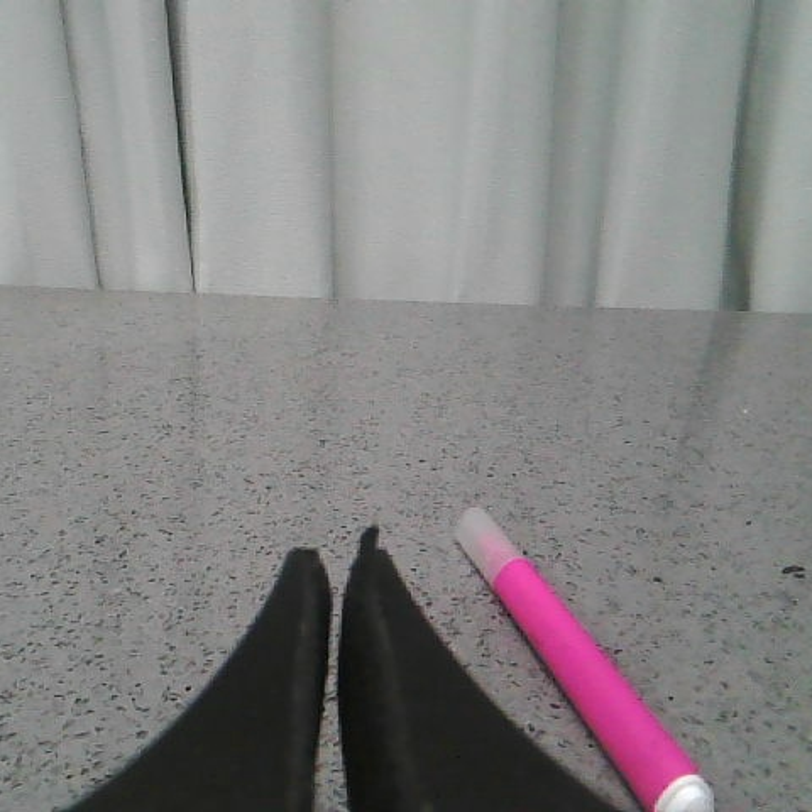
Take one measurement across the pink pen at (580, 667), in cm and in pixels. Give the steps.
True size ≈ 1.6 cm
Edge pixels: (557, 685), (602, 652)
Apparent size = √((602 − 557)² + (685 − 652)²) = 56 px
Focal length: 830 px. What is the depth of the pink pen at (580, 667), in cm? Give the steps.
Distance from the camera = focal length × true size ÷ apparent size = 830 × 1.6 ÷ 56 = 23.7 cm
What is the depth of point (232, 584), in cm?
29.2
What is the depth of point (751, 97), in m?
0.60
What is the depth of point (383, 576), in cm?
10.2
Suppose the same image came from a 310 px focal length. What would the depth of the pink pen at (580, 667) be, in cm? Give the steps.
Distance from the camera = focal length × true size ÷ apparent size = 310 × 1.6 ÷ 56 = 8.9 cm
